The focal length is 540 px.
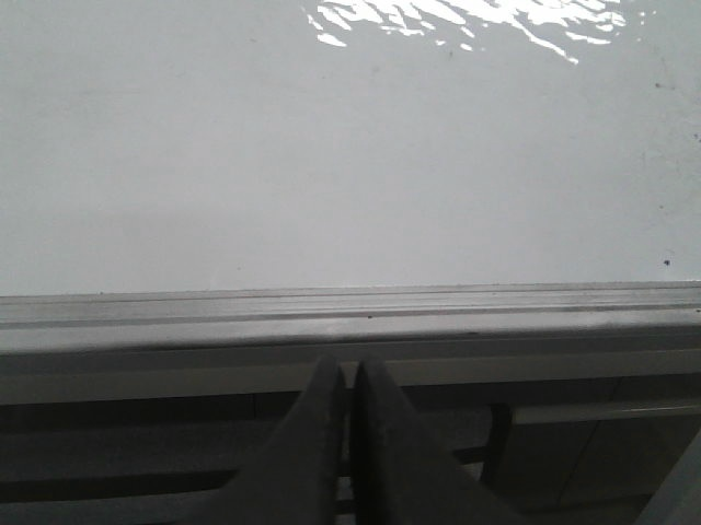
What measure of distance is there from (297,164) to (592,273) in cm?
12.6

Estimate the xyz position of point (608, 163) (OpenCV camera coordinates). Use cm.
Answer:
(10.6, -3.2, 22.4)

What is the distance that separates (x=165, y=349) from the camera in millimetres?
184

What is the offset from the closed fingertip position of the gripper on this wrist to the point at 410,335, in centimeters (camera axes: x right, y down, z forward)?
(2.2, 0.2, 8.3)

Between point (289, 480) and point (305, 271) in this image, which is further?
point (305, 271)

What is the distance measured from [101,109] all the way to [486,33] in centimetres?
15.2

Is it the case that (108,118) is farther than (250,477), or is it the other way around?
(108,118)

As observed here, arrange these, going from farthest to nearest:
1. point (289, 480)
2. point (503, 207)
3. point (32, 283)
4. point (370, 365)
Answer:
point (503, 207) > point (32, 283) > point (370, 365) > point (289, 480)

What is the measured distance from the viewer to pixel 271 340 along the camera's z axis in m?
0.191

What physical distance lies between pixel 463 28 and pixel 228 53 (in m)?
0.094

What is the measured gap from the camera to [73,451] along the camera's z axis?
26.8 centimetres

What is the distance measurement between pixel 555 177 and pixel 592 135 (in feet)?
0.080

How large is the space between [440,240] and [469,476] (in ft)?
0.478

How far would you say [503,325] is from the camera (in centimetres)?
20.5

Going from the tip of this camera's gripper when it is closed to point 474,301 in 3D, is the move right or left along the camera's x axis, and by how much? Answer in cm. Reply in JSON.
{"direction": "right", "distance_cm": 4.8}

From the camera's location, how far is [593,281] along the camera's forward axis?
219 millimetres

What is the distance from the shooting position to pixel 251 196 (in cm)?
20.4

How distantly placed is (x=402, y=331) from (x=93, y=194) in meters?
0.122

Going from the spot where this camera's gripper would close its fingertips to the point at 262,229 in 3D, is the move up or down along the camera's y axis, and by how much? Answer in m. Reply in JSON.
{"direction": "up", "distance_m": 0.037}

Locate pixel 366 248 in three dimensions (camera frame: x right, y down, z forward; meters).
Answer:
(0.006, 0.003, 0.208)

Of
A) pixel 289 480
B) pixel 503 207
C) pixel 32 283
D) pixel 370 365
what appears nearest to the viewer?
pixel 289 480

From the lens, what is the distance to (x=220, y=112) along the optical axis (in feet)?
0.670

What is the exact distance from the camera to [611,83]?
227mm

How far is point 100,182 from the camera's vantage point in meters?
0.197

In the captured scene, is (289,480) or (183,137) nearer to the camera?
(289,480)

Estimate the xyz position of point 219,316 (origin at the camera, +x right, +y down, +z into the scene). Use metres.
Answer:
(-0.047, 0.027, 0.195)

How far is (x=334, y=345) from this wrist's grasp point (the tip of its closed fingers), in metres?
0.079
